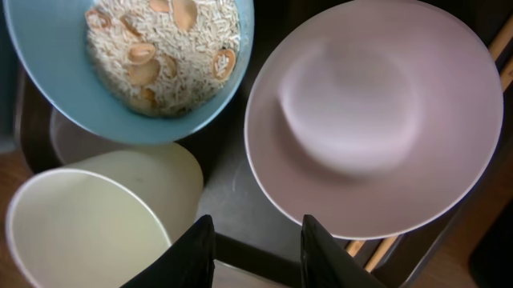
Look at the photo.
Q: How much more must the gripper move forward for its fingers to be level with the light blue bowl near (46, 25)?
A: about 3.2 in
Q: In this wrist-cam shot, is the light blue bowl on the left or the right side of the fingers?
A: left
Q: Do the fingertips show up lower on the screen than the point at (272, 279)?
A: no
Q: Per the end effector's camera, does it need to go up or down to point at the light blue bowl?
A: up
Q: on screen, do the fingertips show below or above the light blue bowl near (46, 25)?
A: below
